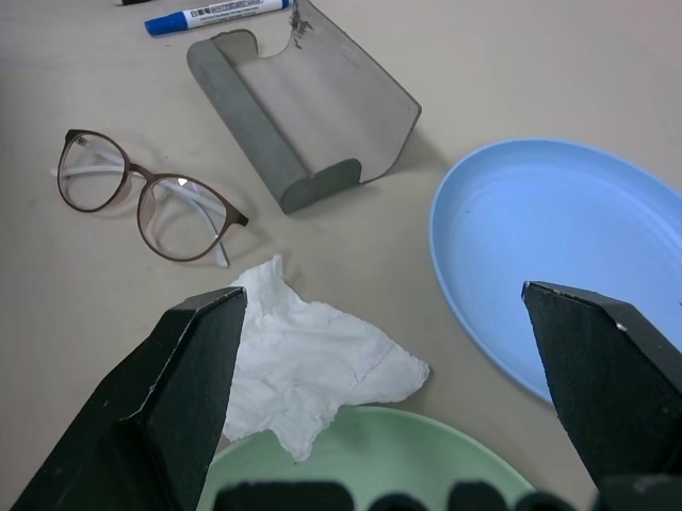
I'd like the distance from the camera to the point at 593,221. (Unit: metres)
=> 0.265 meters.
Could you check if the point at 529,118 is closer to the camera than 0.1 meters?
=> Nope.
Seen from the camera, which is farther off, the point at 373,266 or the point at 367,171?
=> The point at 367,171.
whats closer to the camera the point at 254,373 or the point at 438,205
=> The point at 254,373.
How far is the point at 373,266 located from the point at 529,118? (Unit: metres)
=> 0.184 meters.
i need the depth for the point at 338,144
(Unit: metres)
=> 0.270 meters.
